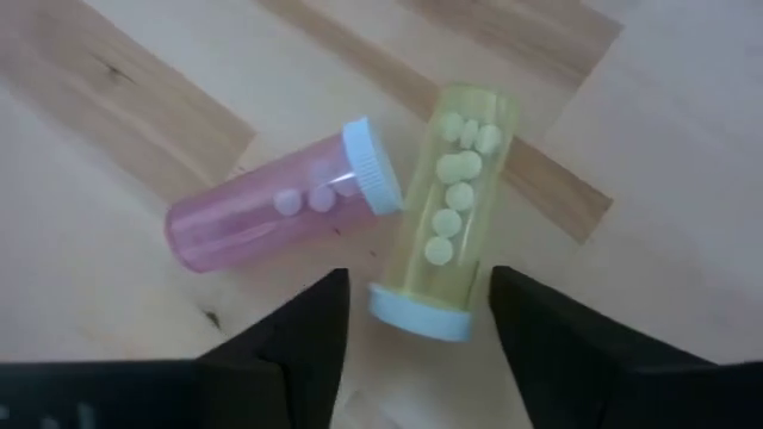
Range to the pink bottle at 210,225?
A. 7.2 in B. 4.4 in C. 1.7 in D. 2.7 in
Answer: B. 4.4 in
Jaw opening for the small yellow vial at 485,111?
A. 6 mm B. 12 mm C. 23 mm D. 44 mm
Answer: C. 23 mm
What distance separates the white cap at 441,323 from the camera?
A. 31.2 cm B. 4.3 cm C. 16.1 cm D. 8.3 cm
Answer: D. 8.3 cm
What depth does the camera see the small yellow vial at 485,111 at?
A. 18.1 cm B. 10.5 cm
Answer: B. 10.5 cm
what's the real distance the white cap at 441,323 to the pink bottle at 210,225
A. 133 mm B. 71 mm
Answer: B. 71 mm
